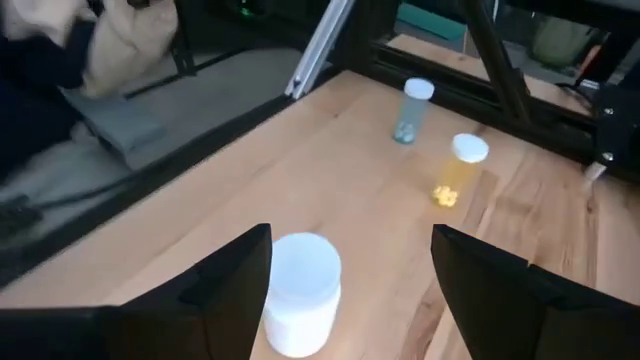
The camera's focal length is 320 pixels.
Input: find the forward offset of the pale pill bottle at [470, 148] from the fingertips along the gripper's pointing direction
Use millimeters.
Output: 135 millimeters
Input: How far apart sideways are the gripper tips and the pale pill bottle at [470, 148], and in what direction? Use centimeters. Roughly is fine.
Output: right: 10 centimeters
